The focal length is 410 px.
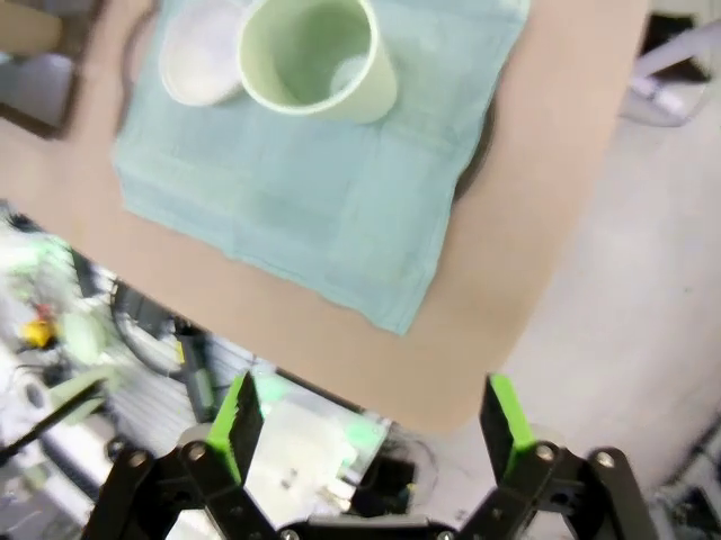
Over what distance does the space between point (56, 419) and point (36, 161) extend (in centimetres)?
44.0

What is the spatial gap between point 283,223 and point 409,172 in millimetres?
132

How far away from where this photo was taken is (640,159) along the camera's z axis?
102.8cm

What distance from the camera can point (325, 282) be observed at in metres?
0.42

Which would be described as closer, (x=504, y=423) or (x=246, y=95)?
(x=504, y=423)

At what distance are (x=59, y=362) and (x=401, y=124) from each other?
0.92m

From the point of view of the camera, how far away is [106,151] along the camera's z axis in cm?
44.9

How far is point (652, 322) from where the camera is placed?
1.15 m

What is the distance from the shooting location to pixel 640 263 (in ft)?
3.65

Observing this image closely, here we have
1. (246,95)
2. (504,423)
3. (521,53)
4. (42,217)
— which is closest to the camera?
(504,423)

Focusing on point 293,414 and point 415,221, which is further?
point 293,414

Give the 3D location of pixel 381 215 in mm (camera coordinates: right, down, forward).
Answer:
(15, -59, 378)

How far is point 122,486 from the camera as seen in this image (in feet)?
0.25

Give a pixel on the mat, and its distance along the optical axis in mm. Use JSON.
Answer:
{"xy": [328, 169], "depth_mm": 383}

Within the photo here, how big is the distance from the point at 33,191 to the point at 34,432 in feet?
1.33

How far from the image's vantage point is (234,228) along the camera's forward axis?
1.350 ft

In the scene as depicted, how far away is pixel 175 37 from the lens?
1.098 ft

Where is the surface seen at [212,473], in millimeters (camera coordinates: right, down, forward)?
(-37, 47, 87)
